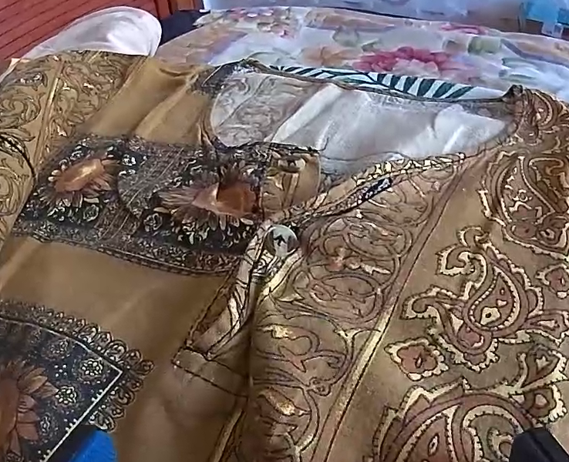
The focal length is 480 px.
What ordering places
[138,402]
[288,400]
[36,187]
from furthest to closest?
[36,187], [138,402], [288,400]

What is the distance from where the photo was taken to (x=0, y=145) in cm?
23.1

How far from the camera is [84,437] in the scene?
9.3 centimetres

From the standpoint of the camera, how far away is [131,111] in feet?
0.956

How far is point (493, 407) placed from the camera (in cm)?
10.3

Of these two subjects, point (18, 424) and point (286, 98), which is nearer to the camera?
point (18, 424)

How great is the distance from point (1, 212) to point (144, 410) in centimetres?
14.4

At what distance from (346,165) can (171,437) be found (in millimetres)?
147

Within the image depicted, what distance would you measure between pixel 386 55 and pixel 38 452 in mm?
1021

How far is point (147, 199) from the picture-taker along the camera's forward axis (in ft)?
0.698

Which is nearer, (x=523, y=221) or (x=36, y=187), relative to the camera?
(x=523, y=221)

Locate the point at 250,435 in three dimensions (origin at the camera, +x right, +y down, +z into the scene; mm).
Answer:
(-9, 49, 107)

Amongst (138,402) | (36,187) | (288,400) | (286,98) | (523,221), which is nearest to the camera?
(288,400)

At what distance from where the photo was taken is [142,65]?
321 mm

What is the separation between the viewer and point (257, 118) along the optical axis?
0.270m

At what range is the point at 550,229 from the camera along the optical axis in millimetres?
158

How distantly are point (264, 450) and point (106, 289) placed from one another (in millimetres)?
103

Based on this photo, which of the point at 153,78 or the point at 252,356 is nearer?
the point at 252,356

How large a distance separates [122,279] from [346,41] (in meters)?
1.022

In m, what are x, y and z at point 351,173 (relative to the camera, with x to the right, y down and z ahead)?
(0.030, -0.026, 0.213)

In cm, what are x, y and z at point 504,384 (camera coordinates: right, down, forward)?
(5.6, 3.8, 10.8)

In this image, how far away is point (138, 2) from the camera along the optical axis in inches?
42.45

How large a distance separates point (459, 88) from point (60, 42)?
310 mm
